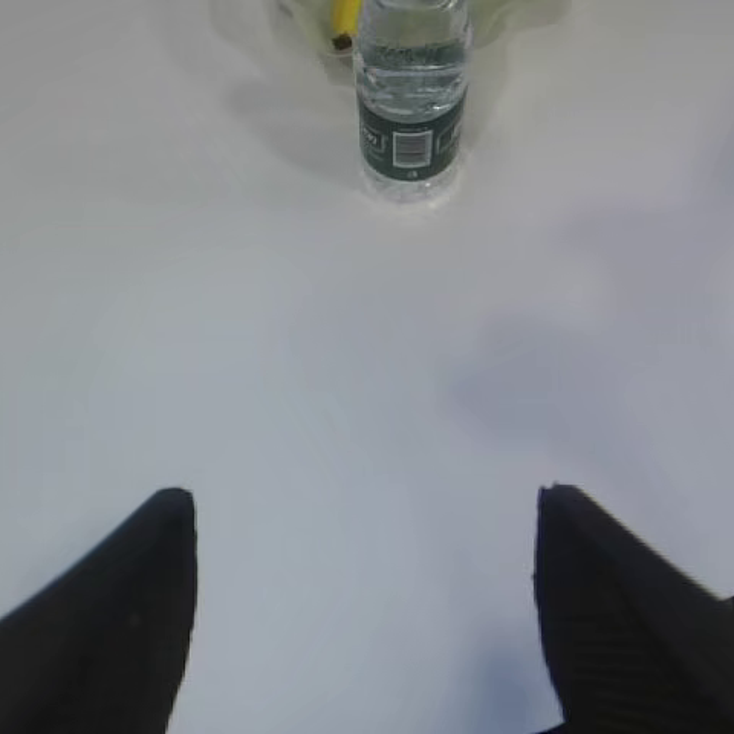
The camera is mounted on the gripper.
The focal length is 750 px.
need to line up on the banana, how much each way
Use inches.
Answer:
0.5 inches left; 3.0 inches up.
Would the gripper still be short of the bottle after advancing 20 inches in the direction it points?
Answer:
No.
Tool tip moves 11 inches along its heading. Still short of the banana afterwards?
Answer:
Yes.
